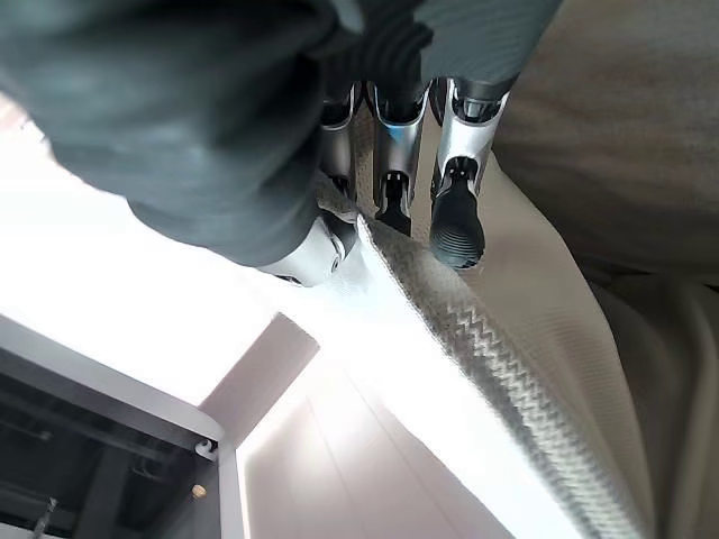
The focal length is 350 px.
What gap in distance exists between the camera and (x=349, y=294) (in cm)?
11.9

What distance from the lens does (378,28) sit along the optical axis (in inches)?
2.49

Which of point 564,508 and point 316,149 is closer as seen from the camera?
point 316,149

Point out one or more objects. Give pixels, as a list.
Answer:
- blanket (472, 338)

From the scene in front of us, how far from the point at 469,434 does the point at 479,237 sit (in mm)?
63

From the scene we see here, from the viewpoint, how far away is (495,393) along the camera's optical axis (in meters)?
0.100

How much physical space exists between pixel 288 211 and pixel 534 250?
0.436 ft

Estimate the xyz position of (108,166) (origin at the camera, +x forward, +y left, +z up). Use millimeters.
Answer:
(58, 38, 19)

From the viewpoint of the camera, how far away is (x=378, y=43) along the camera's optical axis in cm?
6.6

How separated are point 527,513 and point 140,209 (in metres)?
0.139

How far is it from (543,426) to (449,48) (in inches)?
3.86

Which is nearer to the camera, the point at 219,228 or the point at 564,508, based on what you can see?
the point at 219,228

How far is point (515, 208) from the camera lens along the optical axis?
0.179 meters

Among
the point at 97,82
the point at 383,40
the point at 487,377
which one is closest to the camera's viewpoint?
the point at 97,82

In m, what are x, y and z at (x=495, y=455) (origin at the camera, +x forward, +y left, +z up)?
(0.109, -0.047, -0.052)

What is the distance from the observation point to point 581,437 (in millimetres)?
100

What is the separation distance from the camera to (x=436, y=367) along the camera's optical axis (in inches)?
4.17

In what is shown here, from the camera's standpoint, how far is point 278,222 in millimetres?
71
